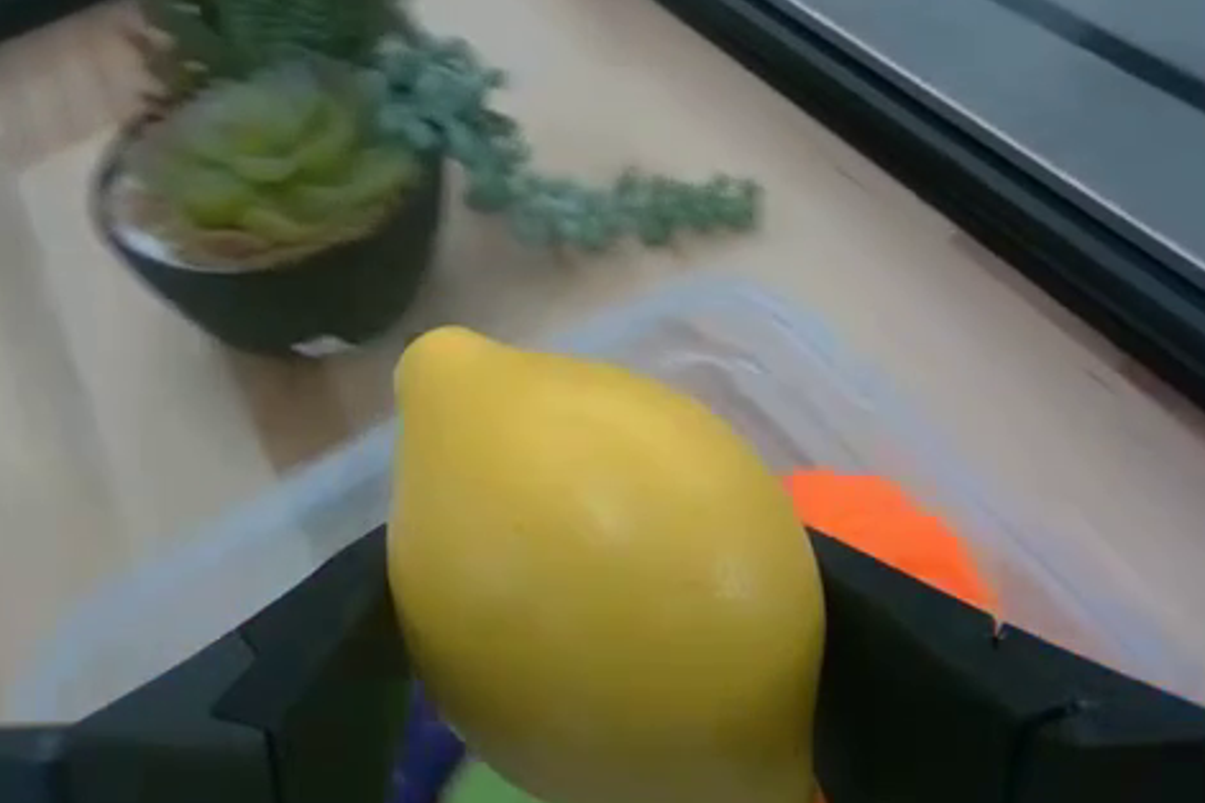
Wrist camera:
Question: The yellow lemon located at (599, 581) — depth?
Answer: 2.8 in

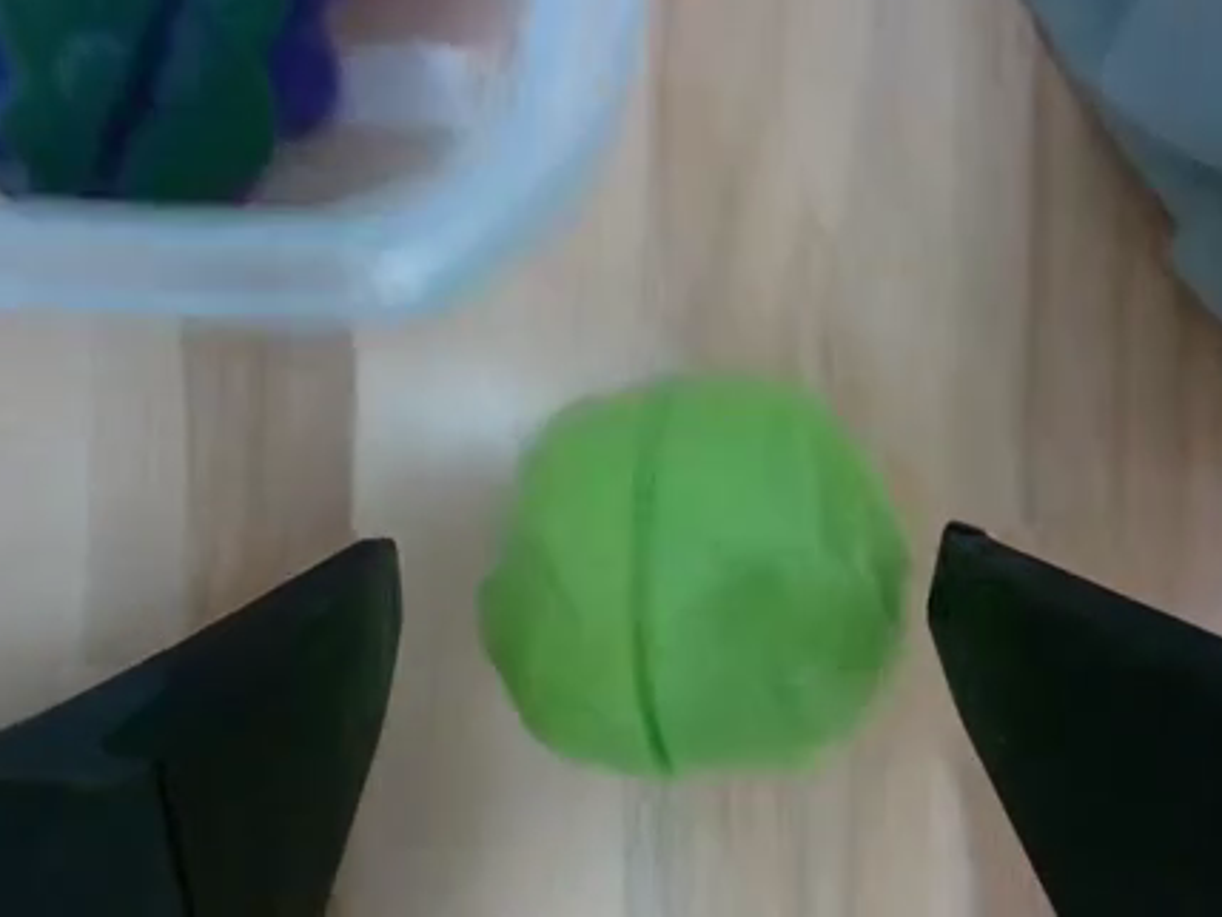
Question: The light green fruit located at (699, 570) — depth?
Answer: 3.9 in

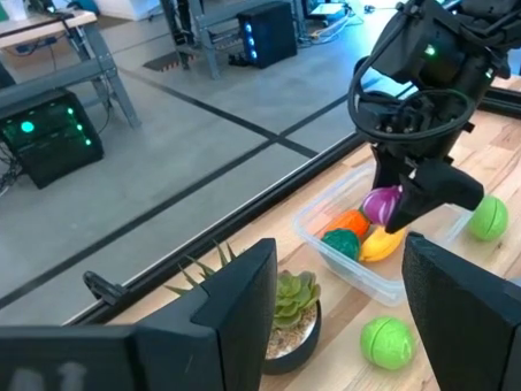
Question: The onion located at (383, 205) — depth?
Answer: 16.7 in

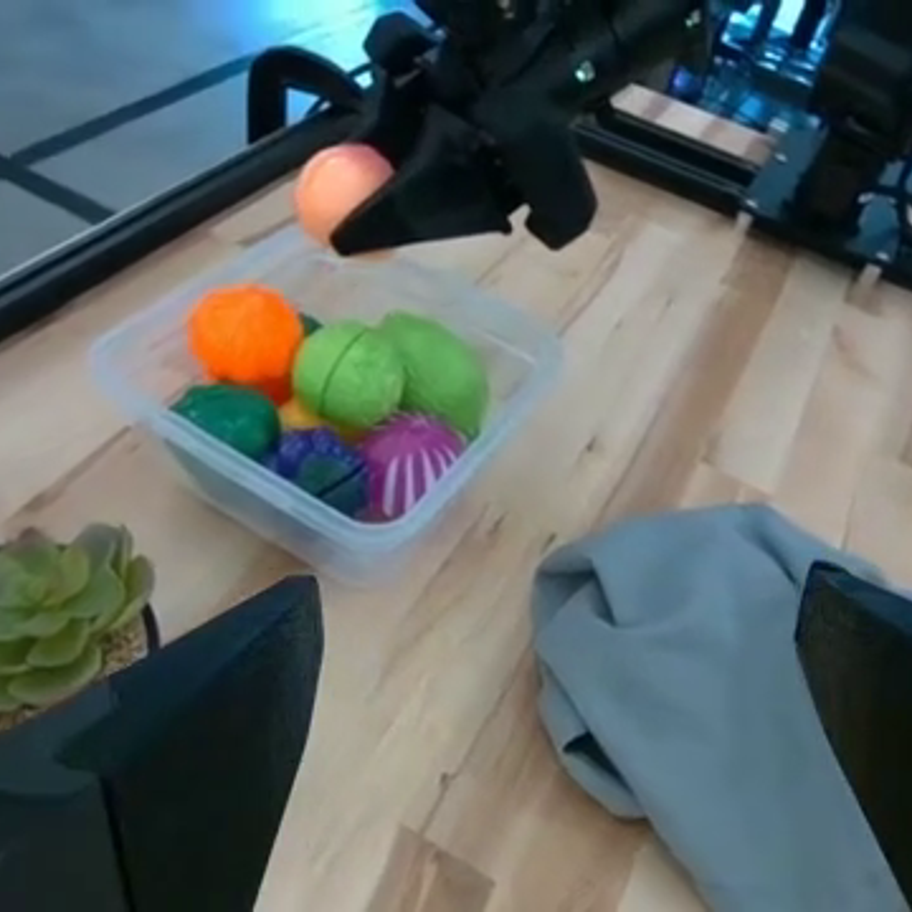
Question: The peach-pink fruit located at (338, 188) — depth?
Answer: 14.4 in

